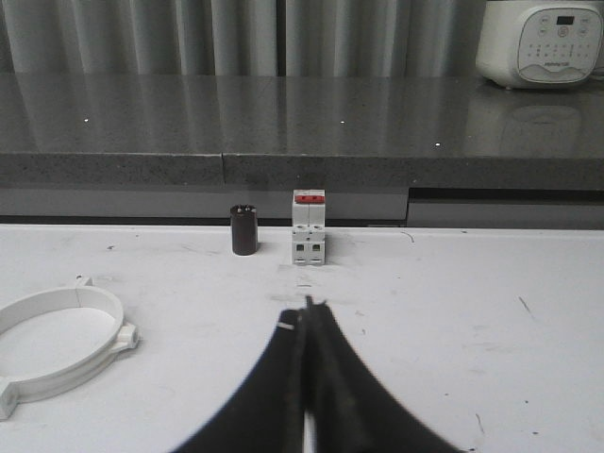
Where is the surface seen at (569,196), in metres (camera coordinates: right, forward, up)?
(0.335, 0.580, 0.023)

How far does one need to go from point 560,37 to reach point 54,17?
112.0cm

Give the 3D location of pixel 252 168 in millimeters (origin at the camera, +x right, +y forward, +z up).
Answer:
(-56, 556, 56)

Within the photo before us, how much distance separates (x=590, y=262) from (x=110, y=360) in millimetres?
493

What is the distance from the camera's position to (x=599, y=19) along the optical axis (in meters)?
0.832

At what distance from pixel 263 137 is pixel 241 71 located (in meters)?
0.598

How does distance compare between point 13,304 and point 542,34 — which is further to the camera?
point 542,34

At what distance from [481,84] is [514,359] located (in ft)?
2.503

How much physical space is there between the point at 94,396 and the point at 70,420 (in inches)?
0.91

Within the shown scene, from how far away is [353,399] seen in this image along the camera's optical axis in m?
0.074

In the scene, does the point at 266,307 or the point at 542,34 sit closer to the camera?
the point at 266,307

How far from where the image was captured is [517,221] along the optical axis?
590 mm

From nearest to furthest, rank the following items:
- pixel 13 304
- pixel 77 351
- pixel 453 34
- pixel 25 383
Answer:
pixel 25 383 → pixel 77 351 → pixel 13 304 → pixel 453 34

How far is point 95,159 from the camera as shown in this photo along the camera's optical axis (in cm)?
55.2

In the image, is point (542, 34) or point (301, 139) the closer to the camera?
point (301, 139)

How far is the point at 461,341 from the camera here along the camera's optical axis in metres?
0.396

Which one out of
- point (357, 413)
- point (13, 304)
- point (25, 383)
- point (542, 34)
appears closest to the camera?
point (357, 413)

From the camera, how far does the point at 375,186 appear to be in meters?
0.560

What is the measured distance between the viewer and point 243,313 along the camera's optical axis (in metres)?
0.430

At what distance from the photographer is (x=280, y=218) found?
59.9cm

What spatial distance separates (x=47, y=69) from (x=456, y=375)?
3.961 ft

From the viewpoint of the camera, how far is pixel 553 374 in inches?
14.24

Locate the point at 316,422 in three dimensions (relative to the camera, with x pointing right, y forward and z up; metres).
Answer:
(0.003, 0.083, -0.037)
